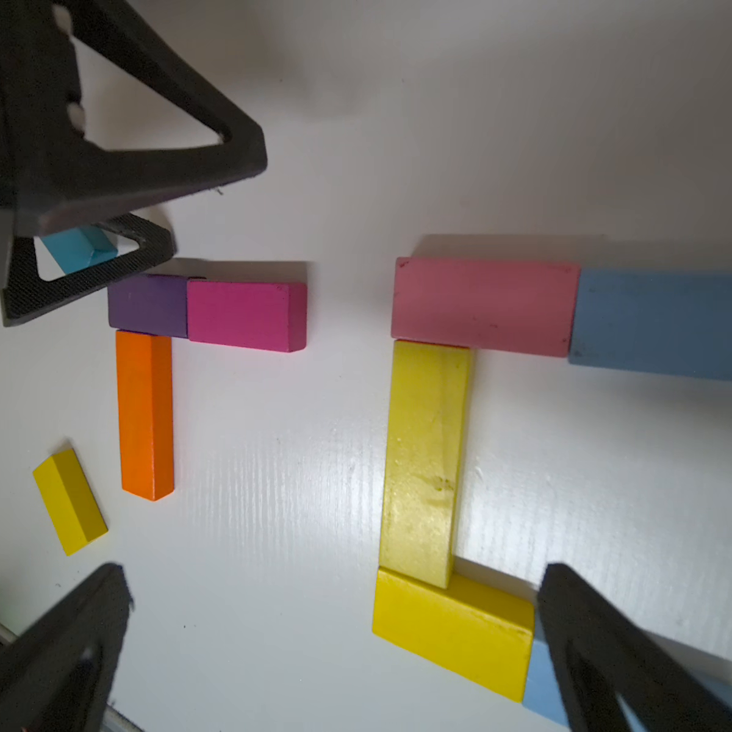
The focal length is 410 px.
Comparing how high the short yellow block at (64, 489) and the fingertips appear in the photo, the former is higher.
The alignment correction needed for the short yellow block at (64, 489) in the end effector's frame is 17 cm to the left and 10 cm down.
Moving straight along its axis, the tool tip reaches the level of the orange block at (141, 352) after 13 cm.
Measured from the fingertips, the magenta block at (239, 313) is 12 cm away.
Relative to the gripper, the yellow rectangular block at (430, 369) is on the right.
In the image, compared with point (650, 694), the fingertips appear higher.
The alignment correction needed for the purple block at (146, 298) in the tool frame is 9 cm to the left and 2 cm up.
